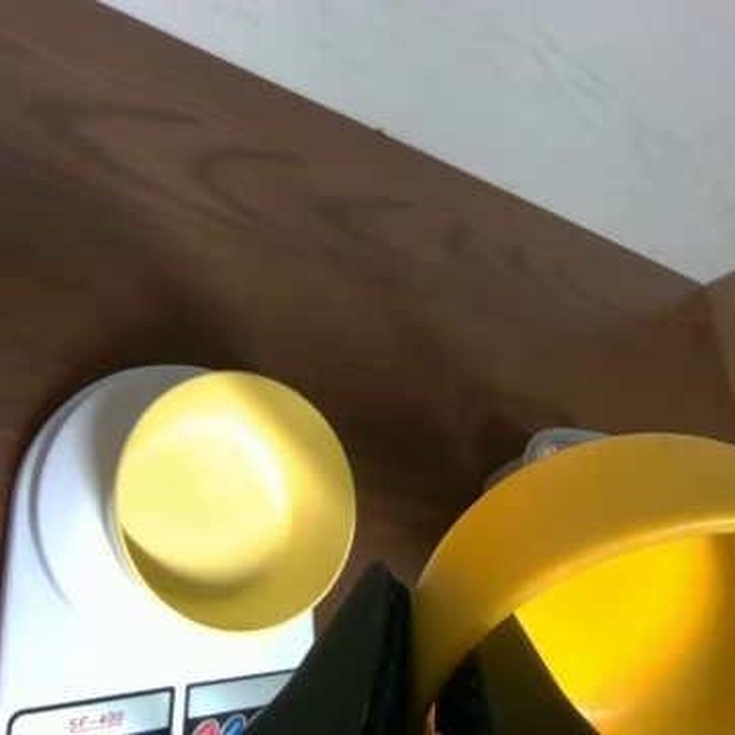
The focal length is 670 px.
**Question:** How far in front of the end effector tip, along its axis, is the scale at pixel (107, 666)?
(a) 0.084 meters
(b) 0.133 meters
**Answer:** (b) 0.133 meters

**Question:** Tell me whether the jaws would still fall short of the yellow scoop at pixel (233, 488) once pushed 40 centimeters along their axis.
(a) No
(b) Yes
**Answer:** (a) No

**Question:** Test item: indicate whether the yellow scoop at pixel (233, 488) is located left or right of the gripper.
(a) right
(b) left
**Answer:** (b) left

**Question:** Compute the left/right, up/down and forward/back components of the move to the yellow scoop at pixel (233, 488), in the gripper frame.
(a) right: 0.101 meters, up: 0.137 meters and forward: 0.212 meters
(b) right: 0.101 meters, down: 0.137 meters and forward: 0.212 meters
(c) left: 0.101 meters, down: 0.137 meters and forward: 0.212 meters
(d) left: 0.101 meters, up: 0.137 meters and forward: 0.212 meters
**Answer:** (c) left: 0.101 meters, down: 0.137 meters and forward: 0.212 meters

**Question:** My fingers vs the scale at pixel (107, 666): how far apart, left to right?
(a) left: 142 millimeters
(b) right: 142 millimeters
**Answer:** (a) left: 142 millimeters

